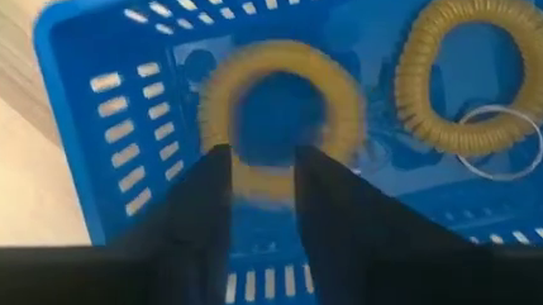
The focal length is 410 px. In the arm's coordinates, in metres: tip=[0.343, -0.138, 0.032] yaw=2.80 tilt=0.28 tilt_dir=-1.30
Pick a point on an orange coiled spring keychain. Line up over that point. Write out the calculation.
Orange coiled spring keychain: at (282, 117)
Spot straight below the gripper: (272, 129)
Gap right in the image ≈ 0.003 m
Gap up in the image ≈ 0.005 m
Image right, in the arm's axes = (cos(yaw), sin(yaw)) = (cos(2.80), sin(2.80)) = (-0.942, 0.335)
Image up, in the arm's axes = (-sin(yaw), cos(yaw)) = (-0.335, -0.942)
Move = gap right * image right + gap up * image up = 0.003 * (-0.942, 0.335) + 0.005 * (-0.335, -0.942) = (-0.005, -0.004) m
Target = tip + move = (0.343, -0.138) + (-0.005, -0.004) = (0.338, -0.142) m
Distance to move = sqrt((-0.005)^2 + (-0.004)^2) = 0.006 m
Already lined up (within 0.02 m)? 0.006 < 0.02, so yes
